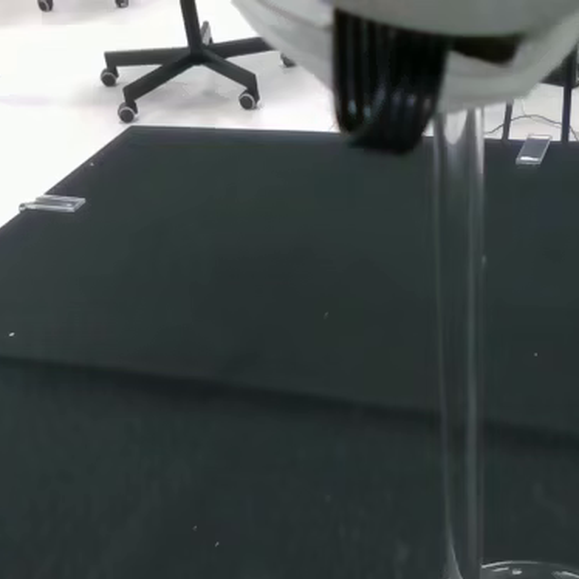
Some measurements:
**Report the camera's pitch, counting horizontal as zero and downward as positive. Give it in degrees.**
approximately 31°

